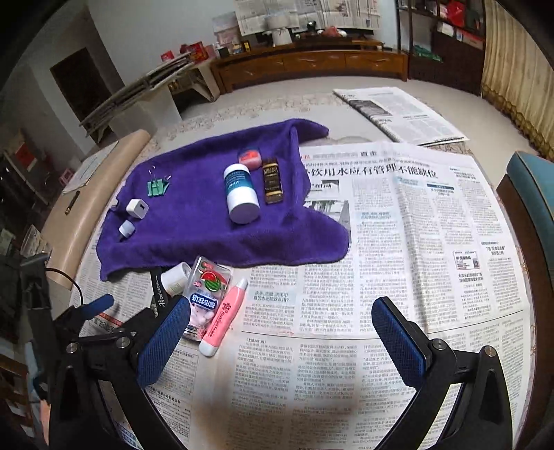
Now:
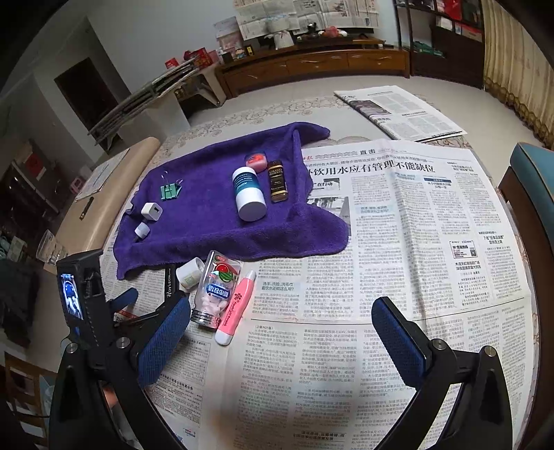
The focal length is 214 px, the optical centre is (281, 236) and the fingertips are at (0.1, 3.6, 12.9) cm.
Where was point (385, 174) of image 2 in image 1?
[387, 178]
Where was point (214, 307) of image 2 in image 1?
[200, 317]
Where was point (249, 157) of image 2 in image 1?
[243, 154]
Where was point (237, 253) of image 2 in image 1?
[227, 259]
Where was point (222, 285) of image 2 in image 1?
[208, 295]
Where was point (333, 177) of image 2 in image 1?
[332, 179]
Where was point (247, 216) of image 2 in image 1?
[238, 218]
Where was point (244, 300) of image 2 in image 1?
[233, 311]
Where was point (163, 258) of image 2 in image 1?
[147, 260]
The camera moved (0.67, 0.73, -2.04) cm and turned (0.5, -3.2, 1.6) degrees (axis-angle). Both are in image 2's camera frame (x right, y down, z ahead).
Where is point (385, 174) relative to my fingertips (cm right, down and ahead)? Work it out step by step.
In image 1: (387, 178)
Lens distortion: large, but it mostly cancels out here
Corrected for the turn = (387, 178) rotated by (-0.5, 3.2, -1.6) degrees = (400, 175)
Disparity in x = 400 - 385 = 15 px
Pixels from centre = 400 - 281 = 119 px
Depth = (focal length * move right - pixels from centre * move ahead) / disparity = (214 * 0.67 - 119 * (-2.04)) / 15 = (143.38 - (-242.76)) / 15 = 386.14 / 15 = 25.7 cm
Right of the camera ~ 14.2 cm
Down from the camera ~ -8.4 cm
From the fingertips = (right, down, depth) - fingertips = (14.2, -8.4, 25.7) - (0.1, 3.6, 12.9) = (14.1, -12.0, 12.8) cm
Would closing now pinch that exact spot? no
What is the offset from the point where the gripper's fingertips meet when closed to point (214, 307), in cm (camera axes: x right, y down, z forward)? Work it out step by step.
In image 1: (200, 317)
Lens distortion: too large to triangulate
Depth ~ 19.9 cm
Right of the camera ~ -6.7 cm
Down from the camera ~ 7.1 cm
From the fingertips = (right, down, depth) - fingertips = (-6.7, 7.1, 19.9) - (0.1, 3.6, 12.9) = (-6.8, 3.5, 7.0) cm
Would closing now pinch that exact spot? no
